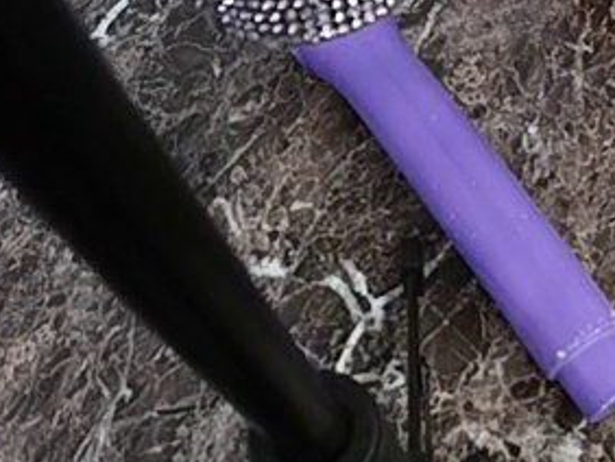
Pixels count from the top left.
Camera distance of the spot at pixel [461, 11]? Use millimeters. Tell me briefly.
Approximately 350 mm.

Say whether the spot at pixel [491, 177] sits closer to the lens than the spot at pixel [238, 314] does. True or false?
False

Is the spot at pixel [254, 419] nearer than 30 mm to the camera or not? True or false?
False

